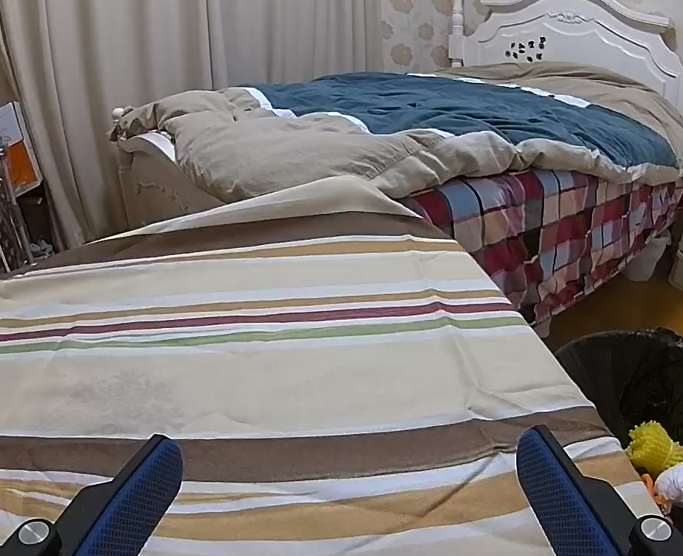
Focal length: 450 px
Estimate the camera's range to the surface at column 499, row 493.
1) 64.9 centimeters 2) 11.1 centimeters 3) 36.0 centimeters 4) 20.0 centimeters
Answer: 4
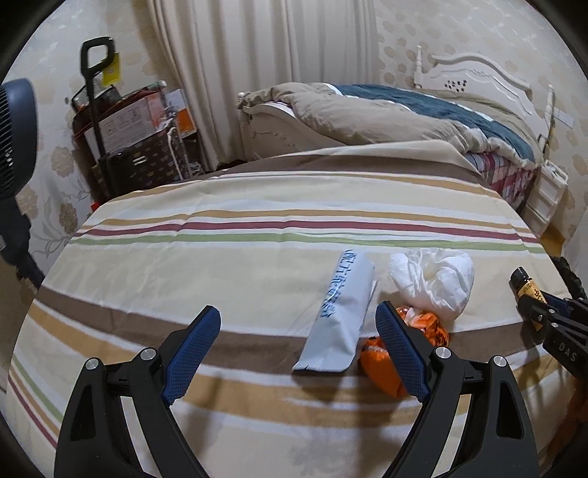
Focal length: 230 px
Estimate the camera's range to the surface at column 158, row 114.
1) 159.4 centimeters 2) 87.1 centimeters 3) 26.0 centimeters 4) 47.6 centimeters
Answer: 2
